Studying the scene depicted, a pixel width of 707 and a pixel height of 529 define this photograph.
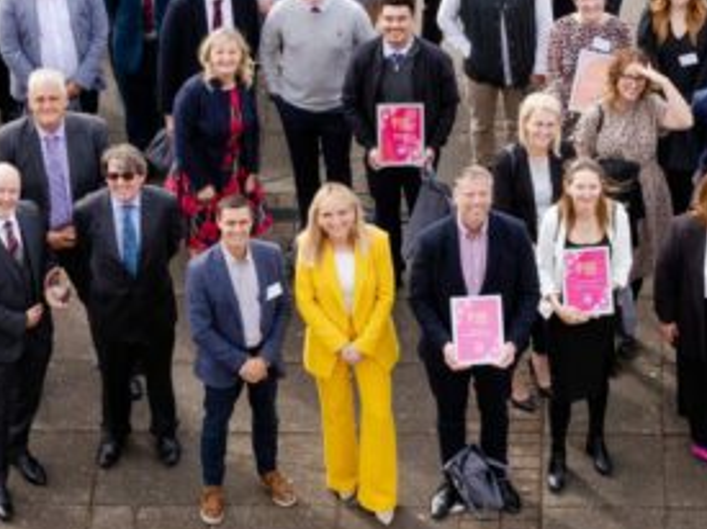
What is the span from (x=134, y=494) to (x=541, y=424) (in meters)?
2.02

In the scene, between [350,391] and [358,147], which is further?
[358,147]

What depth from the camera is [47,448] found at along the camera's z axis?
15.1 m

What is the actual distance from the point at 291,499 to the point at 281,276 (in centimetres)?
124

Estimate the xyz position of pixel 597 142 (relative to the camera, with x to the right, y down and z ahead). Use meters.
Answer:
(1.20, -0.60, 15.10)

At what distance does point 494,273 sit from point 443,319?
0.36 meters

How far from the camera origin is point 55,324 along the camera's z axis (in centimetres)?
1594

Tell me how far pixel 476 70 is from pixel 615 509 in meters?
2.90

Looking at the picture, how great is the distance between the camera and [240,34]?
15.6 metres

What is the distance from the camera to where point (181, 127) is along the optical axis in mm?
15491

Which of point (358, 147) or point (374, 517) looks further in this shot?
point (358, 147)

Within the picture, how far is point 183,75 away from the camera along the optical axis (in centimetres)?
1627

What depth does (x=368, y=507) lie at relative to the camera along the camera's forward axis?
14.5m

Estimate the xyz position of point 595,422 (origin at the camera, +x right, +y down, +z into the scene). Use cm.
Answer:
(115, 76, 1474)

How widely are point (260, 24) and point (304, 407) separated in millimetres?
2191

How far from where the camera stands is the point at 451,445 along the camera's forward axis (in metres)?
14.6

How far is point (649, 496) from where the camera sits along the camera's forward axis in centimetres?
1461

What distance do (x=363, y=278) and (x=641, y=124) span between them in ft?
6.28

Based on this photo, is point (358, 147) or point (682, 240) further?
point (358, 147)

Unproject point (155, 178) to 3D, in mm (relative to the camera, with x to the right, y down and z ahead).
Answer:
(-1025, -447, 16027)

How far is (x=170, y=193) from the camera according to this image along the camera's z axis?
578 inches
